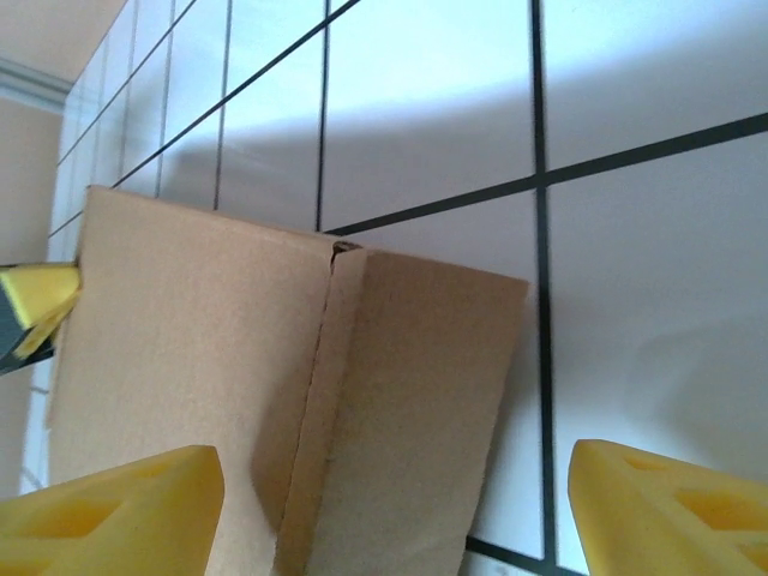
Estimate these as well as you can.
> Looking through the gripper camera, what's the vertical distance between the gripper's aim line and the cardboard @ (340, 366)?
Up: 2.4 cm
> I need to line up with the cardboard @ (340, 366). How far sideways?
Left: 1.0 cm
